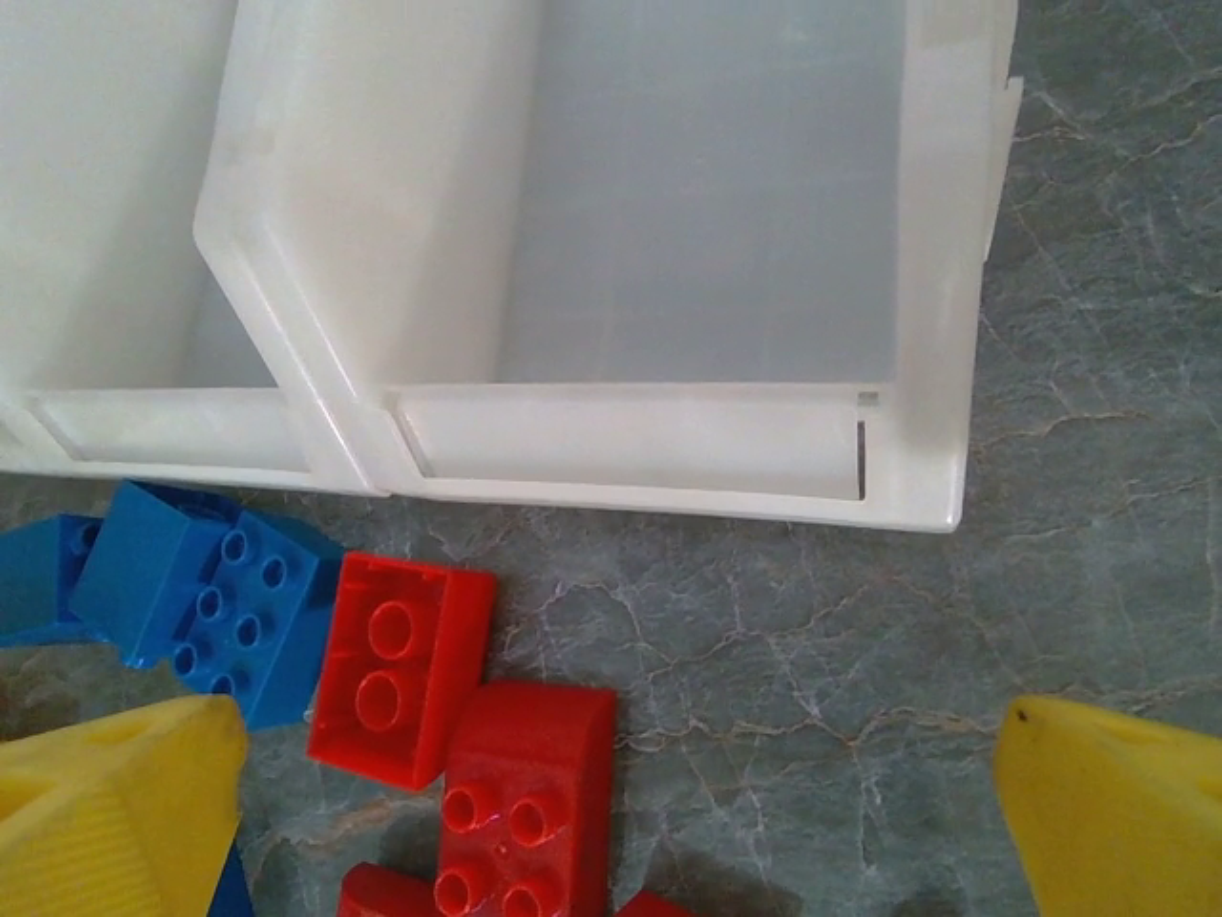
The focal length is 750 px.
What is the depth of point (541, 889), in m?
0.14
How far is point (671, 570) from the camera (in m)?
0.17
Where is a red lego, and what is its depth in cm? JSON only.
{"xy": [409, 625], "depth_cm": 17.1}
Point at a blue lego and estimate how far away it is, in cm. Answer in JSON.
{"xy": [155, 554], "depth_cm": 19.1}
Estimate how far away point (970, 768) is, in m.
0.14
